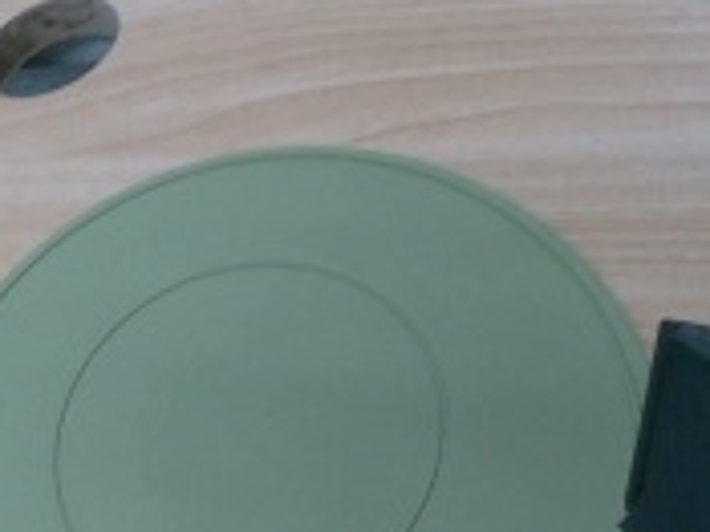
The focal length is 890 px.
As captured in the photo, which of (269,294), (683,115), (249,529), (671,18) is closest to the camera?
(249,529)

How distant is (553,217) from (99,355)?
109mm

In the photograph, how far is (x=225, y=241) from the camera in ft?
0.711

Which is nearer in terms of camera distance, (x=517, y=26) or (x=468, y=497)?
(x=468, y=497)

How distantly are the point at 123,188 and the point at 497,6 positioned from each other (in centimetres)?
11.5

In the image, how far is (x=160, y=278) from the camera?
0.212m

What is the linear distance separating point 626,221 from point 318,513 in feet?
0.315

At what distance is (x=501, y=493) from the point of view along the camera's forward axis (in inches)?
6.77

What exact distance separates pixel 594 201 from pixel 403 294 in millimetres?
50

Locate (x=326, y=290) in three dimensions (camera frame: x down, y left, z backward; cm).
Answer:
(0.6, 0.7, -20.4)

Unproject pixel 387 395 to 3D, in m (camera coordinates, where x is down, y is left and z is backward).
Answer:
(0.027, -0.006, -0.186)

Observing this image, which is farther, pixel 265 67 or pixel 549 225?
pixel 265 67

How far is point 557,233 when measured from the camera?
20.7cm

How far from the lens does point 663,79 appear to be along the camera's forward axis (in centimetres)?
23.5

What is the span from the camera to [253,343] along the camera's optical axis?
0.647 ft

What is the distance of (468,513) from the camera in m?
0.170

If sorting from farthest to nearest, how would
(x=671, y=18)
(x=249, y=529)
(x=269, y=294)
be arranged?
(x=671, y=18), (x=269, y=294), (x=249, y=529)

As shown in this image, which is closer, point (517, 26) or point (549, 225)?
point (549, 225)

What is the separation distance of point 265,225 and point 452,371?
60 millimetres

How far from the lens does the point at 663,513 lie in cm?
9.5

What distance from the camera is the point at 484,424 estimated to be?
180mm

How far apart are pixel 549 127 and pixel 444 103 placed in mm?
27

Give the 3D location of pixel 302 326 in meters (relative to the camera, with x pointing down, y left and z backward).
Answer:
(0.014, 0.012, -0.199)
